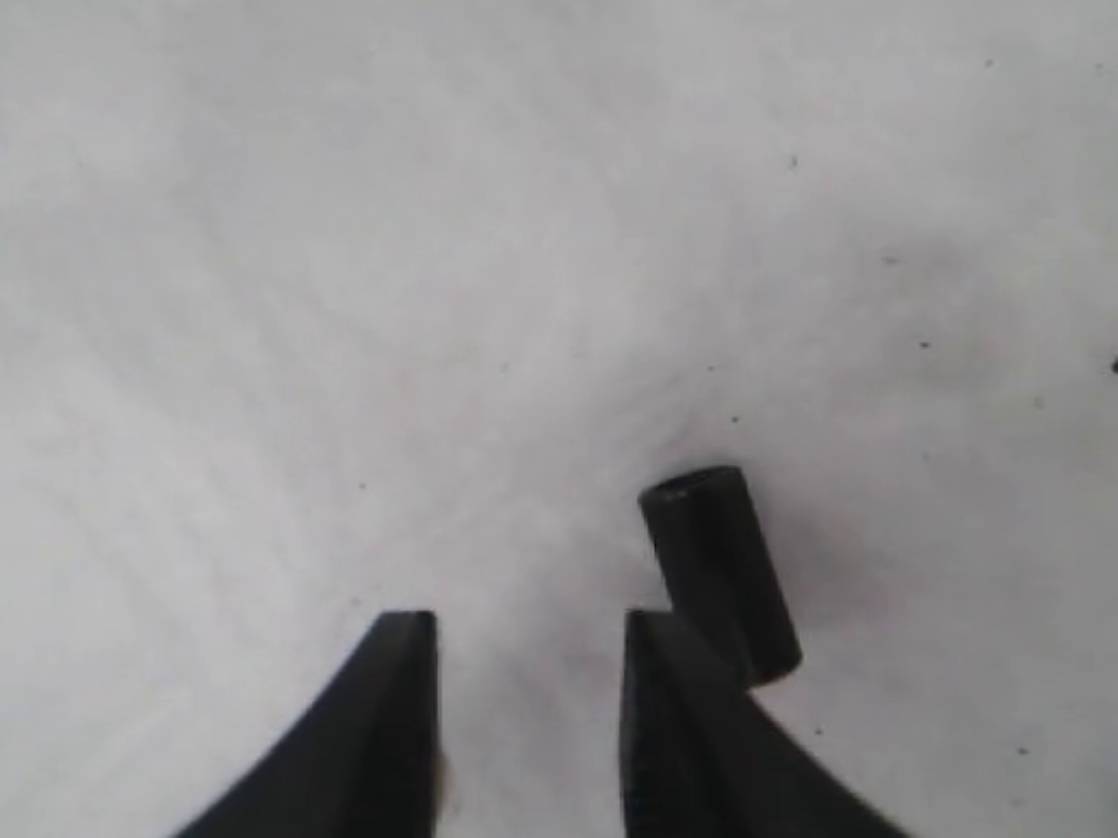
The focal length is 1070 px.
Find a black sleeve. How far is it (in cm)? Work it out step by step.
Location: (720, 577)
Edge pixels: (686, 475), (755, 685)
Apparent size = √((755 - 686)² + (685 - 475)²) = 221 px
Physical size ≈ 3.6 cm
Depth = focal length × physical size / apparent size = 1070 × 3.6 / 221 = 17.4 cm
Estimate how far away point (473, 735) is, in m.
0.19
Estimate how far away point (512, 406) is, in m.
0.19
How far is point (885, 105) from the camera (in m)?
0.18
